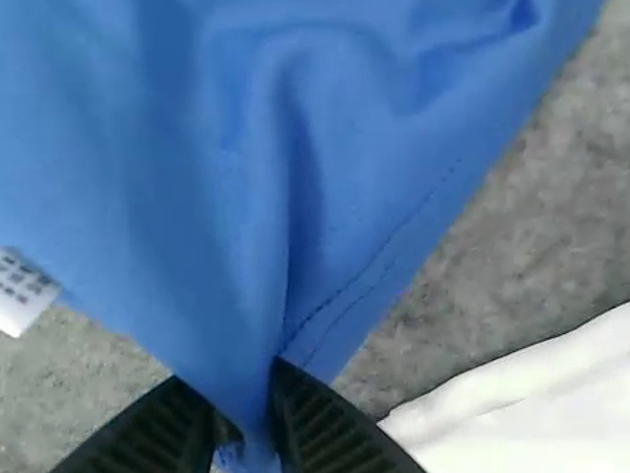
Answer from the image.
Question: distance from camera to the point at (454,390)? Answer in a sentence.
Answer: From where the picture was taken, the point at (454,390) is about 19 centimetres away.

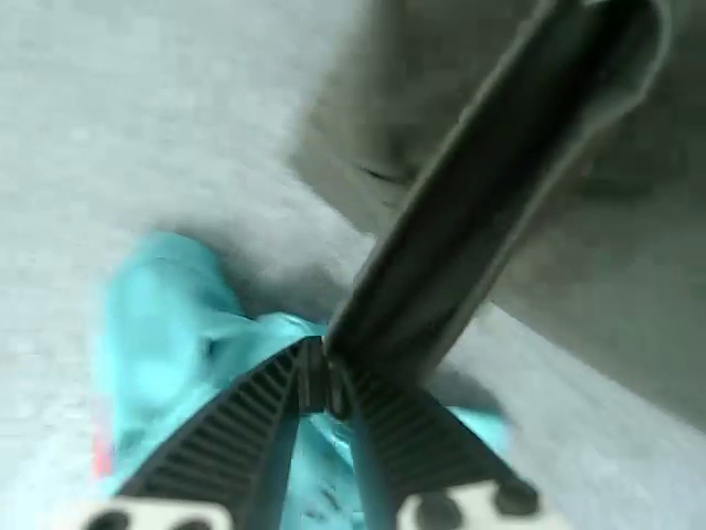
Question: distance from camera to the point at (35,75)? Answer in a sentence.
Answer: From where the picture was taken, the point at (35,75) is about 31 centimetres away.

